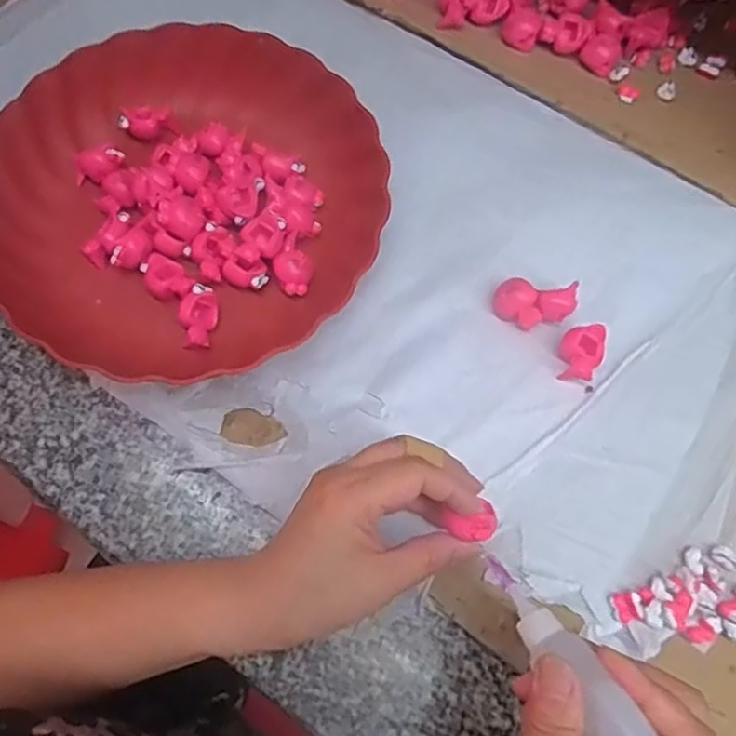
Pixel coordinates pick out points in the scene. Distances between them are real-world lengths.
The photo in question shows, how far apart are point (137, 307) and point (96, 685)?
8.54 inches

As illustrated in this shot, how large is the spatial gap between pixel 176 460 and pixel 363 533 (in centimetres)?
13.1

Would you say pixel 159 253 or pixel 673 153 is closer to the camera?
pixel 159 253

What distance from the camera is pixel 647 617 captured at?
349 millimetres

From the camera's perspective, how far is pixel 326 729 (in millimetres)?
333

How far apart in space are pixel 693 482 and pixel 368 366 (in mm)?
191

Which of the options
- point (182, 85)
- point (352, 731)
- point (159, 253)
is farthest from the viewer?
point (182, 85)

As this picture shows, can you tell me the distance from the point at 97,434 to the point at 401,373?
184 mm

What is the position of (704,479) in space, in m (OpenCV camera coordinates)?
(0.184, 0.062, 0.383)

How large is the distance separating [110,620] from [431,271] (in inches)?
10.55

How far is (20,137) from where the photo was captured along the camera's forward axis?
37.7cm

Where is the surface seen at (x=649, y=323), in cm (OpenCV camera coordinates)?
(16.6, -2.8, 40.8)

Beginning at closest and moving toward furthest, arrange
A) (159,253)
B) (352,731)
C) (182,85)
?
1. (352,731)
2. (159,253)
3. (182,85)

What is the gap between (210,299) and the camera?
0.370 m

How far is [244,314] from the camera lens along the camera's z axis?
0.384 meters

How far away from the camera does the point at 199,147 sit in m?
0.409

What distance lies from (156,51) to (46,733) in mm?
397

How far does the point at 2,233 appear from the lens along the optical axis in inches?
14.00

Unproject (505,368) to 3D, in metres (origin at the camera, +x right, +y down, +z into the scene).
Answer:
(0.078, 0.000, 0.393)

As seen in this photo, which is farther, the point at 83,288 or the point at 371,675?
the point at 83,288

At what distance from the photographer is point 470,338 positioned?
1.306 ft

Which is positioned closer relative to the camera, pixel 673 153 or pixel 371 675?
pixel 371 675

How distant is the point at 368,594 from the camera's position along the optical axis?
0.996 feet
